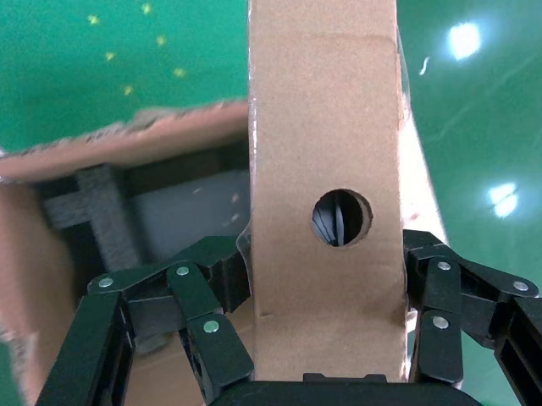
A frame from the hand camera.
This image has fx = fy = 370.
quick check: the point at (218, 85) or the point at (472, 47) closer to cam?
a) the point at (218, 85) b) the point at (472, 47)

a) the point at (218, 85)

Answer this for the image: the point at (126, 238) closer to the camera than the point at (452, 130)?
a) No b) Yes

b) Yes

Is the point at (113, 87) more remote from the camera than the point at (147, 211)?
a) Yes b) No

b) No

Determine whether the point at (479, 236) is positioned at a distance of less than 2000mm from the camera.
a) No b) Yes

b) Yes

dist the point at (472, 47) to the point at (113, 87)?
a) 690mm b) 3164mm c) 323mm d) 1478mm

a) 690mm

